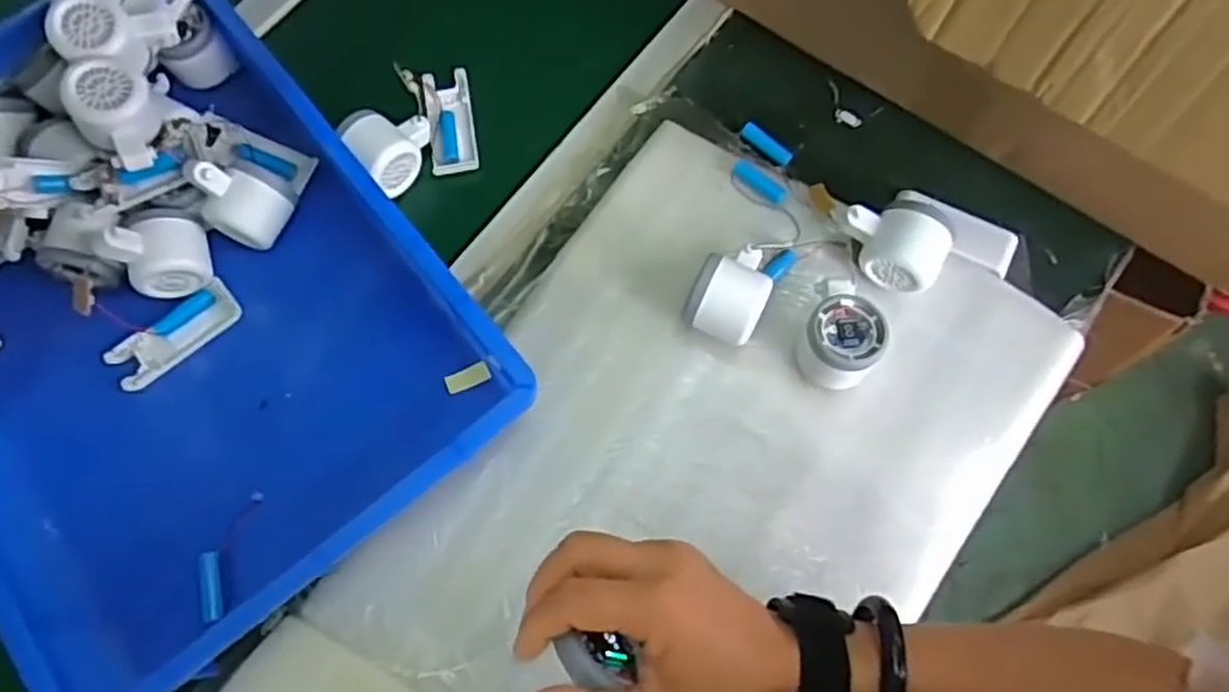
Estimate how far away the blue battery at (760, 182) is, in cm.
65.4
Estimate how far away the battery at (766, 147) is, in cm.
67.6
